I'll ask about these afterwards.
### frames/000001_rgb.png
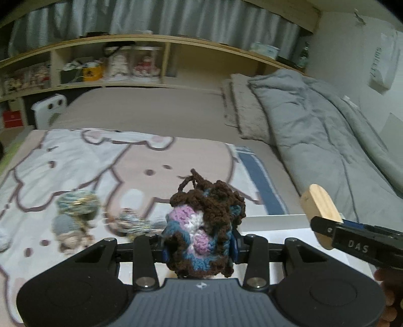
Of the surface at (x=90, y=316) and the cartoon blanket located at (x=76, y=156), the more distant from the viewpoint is the cartoon blanket located at (x=76, y=156).
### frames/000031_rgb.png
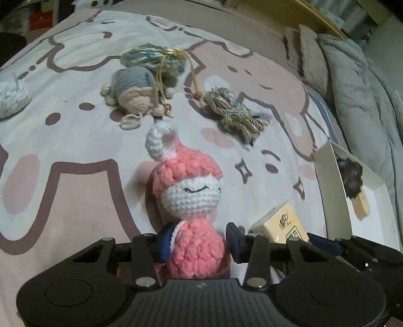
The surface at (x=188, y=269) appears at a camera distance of 108 mm.
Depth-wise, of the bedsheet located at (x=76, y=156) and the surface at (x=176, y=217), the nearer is the surface at (x=176, y=217).
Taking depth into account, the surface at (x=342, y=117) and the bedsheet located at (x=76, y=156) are 733 mm apart.
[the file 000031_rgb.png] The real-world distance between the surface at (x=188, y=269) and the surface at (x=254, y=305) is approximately 66 mm.
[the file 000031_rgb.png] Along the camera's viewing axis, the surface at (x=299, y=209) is 234 mm out.
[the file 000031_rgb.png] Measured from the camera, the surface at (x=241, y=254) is 105 mm away.
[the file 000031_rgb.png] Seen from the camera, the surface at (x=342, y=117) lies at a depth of 493 mm.
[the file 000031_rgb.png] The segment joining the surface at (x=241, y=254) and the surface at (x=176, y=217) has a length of 53 mm.
